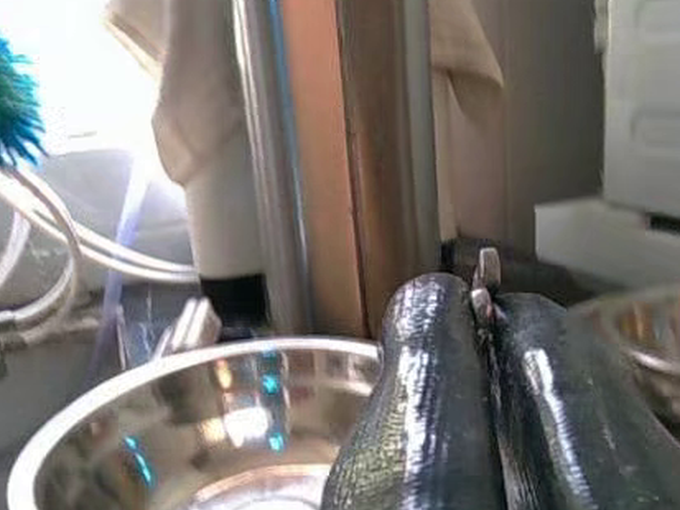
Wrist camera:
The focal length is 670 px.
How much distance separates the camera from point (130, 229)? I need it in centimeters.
The camera is 56.8 centimeters from point (130, 229).

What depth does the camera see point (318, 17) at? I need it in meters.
Around 0.354 meters.

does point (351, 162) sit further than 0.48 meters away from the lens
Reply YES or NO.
NO.

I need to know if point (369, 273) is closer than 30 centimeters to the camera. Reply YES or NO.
NO.

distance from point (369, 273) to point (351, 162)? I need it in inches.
They're about 2.6 inches apart.

